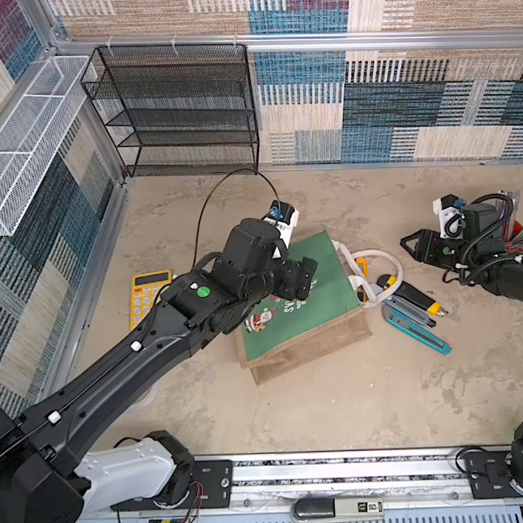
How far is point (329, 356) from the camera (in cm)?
89.6
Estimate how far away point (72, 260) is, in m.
1.040
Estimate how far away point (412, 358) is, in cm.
90.2
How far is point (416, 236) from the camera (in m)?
0.898
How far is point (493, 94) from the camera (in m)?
1.103
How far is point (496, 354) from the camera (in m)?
0.895
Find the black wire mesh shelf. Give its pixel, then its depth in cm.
(165, 109), 111.4 cm
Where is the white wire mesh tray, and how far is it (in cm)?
(63, 82), 93.7 cm
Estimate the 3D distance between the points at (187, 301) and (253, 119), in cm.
67.6
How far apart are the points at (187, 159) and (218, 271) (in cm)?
74.8
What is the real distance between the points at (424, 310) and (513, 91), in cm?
60.0
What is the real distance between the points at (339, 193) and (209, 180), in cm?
36.4
